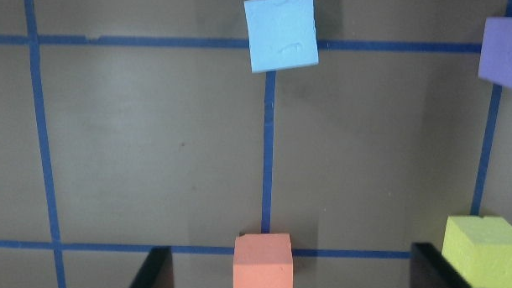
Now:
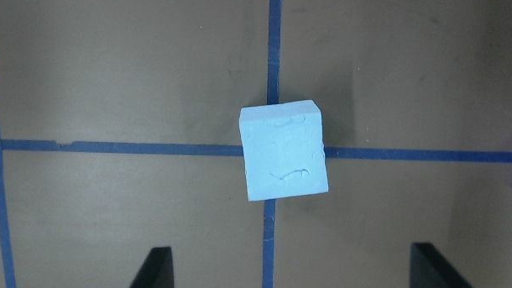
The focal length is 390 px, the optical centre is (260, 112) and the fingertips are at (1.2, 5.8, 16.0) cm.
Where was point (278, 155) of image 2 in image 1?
[277, 30]
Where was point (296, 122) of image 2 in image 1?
[292, 1]
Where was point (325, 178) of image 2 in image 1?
[316, 51]
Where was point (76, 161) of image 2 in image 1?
[103, 54]
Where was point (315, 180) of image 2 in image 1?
[307, 53]
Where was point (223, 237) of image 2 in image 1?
[230, 121]
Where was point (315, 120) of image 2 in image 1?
out of view
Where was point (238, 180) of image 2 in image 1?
[243, 70]
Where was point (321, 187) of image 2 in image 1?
[312, 59]
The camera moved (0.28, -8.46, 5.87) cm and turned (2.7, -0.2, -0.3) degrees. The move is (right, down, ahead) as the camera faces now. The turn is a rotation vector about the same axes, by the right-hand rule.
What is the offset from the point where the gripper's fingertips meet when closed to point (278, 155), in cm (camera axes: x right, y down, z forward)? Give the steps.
Match in image 1: (277, 30)
Lens distortion: small
Corrected for the turn = (277, 30) rotated by (-2.7, 0.2, 0.3) degrees = (279, 49)
Shift in y = 49 - 155 = -106 px
Pixels from centre = 49 - 112 = -63 px
Depth = (focal length * move down - pixels from centre * move ahead) / shift = (390 * (-8.46) - (-63) * 5.87) / (-106) = (-3299.4 - (-369.81)) / (-106) = -2929.59 / (-106) = 27.6 cm
Right of the camera = (x - centre x) * depth / focal length = (278 - 260) * 27.6 / 390 = 1.3 cm
Down from the camera = (y - centre y) * depth / focal length = (155 - 112) * 27.6 / 390 = 3.0 cm
Offset = (right, down, depth) - fingertips = (1.3, 3.0, 27.6) - (1.2, 5.8, 16.0) = (0.1, -2.8, 11.6) cm
Is that point where the fingertips would close? no
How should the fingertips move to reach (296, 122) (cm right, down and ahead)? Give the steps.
Match in image 1: (292, 1)
Lens distortion: small
Corrected for the turn = (292, 1) rotated by (-2.7, 0.2, 0.3) degrees = (294, 21)
Shift in y = 21 - 122 = -101 px
Pixels from centre = 21 - 112 = -91 px
Depth = (focal length * move down - pixels from centre * move ahead) / shift = (390 * (-8.46) - (-91) * 5.87) / (-101) = (-3299.4 - (-534.17)) / (-101) = -2765.23 / (-101) = 27.4 cm
Right of the camera = (x - centre x) * depth / focal length = (296 - 260) * 27.4 / 390 = 2.5 cm
Down from the camera = (y - centre y) * depth / focal length = (122 - 112) * 27.4 / 390 = 0.7 cm
Offset = (right, down, depth) - fingertips = (2.5, 0.7, 27.4) - (1.2, 5.8, 16.0) = (1.3, -5.1, 11.4) cm
Is that point where the fingertips would close? no
